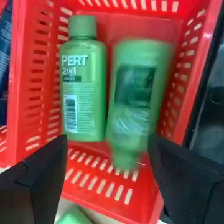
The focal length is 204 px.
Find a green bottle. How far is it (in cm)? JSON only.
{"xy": [130, 100], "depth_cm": 14.1}
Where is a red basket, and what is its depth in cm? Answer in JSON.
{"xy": [187, 75], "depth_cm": 10.7}
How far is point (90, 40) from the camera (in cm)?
15.0
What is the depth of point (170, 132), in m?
0.12
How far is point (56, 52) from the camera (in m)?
0.17
